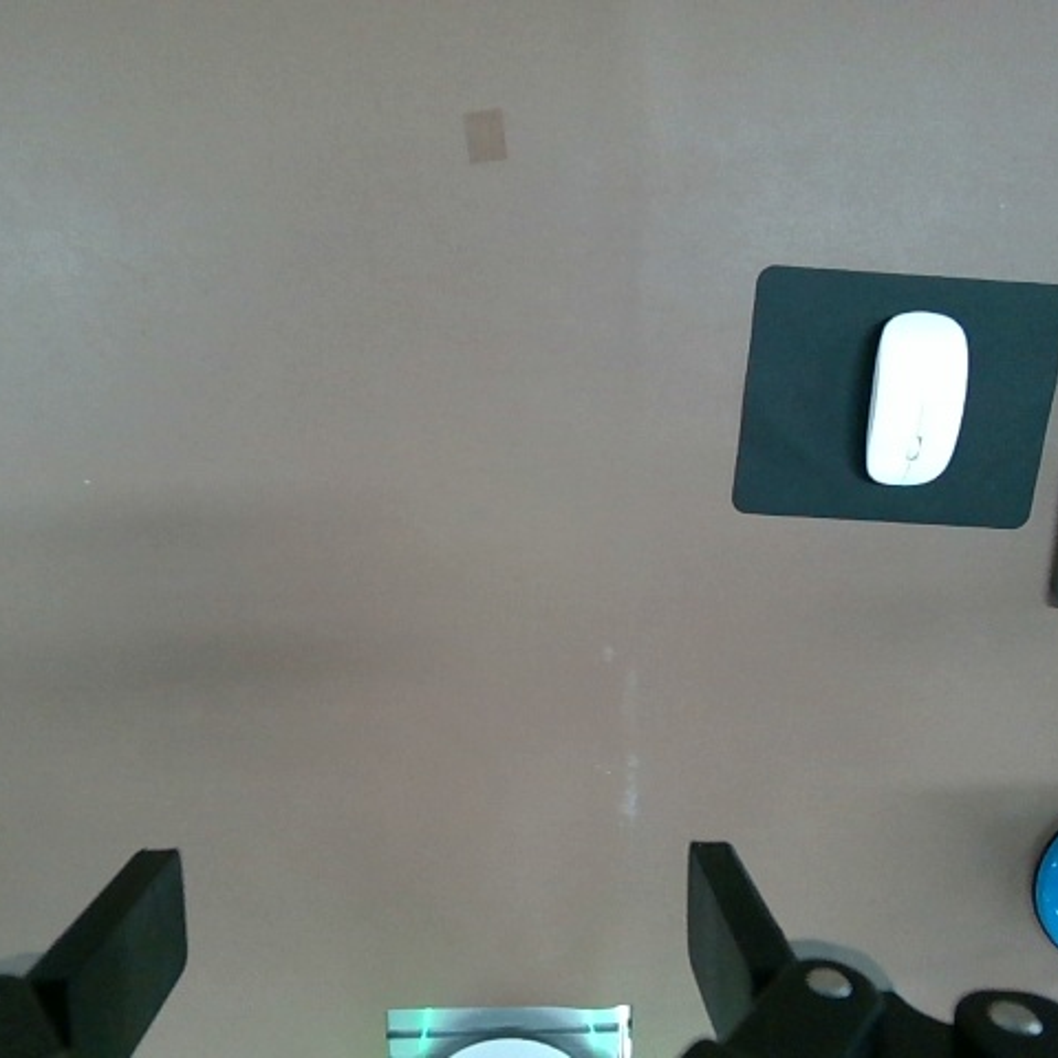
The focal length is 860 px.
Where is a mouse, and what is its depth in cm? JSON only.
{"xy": [920, 364], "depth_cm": 54.0}
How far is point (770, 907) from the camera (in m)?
0.651
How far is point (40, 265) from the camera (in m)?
0.544
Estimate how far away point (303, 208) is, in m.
0.537
